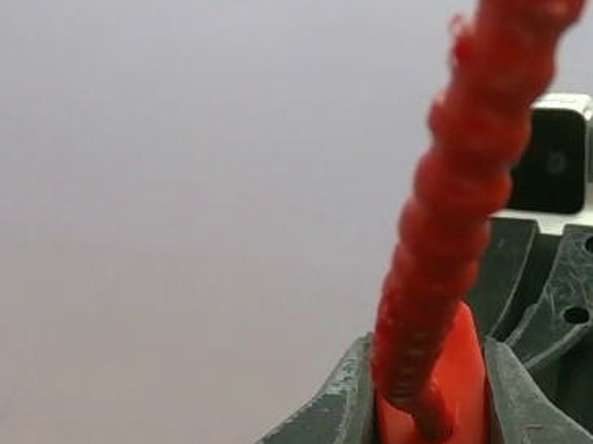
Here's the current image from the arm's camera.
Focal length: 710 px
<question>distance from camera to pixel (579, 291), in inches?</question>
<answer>roughly 8.1 inches</answer>
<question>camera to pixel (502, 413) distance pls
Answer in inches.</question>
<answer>roughly 4.0 inches</answer>
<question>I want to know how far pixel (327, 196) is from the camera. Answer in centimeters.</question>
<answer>roughly 76.1 centimeters</answer>
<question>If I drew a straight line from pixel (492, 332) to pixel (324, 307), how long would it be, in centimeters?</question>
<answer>roughly 56.5 centimeters</answer>
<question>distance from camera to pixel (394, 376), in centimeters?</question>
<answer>roughly 9.9 centimeters</answer>
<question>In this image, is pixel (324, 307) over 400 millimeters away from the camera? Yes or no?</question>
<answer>yes</answer>
